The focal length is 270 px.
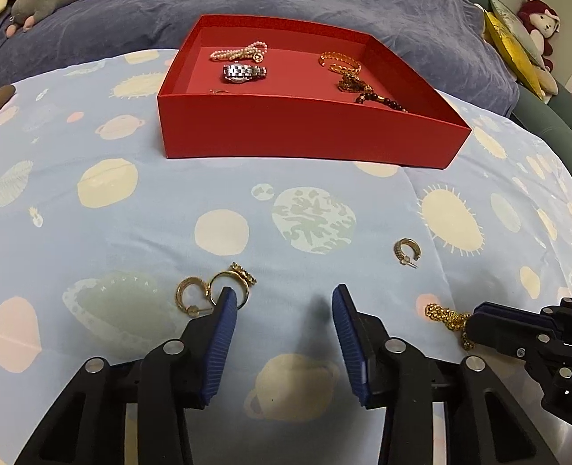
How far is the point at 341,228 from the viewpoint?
0.17 m

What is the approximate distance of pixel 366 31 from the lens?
2.076 feet

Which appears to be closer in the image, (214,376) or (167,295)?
(214,376)

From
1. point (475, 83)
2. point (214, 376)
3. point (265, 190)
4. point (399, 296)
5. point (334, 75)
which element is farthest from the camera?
point (475, 83)

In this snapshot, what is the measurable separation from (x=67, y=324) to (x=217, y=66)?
288 mm

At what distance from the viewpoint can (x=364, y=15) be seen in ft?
2.13

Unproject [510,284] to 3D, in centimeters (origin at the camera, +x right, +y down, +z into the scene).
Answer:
(18.1, 4.4, 16.5)

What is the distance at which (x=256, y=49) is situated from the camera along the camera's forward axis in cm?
27.8

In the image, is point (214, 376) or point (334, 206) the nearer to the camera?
point (214, 376)

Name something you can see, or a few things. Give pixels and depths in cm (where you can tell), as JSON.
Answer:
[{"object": "red box", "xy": [306, 136], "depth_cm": 17.7}, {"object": "gold chain", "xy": [448, 316]}, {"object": "pearl bracelet", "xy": [239, 52]}, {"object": "hoop earring", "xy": [191, 294]}, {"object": "red-haired doll", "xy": [543, 25]}]

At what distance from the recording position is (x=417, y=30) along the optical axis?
0.71 meters

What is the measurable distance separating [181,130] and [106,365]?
13.9 centimetres

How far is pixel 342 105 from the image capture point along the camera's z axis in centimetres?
15.9

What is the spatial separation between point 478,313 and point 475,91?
3.496 ft

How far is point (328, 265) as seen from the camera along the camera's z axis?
149 mm

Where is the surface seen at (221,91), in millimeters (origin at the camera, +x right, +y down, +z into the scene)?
(-60, -131, 230)

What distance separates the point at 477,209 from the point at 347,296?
182 mm

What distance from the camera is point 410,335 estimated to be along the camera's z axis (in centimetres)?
13.3
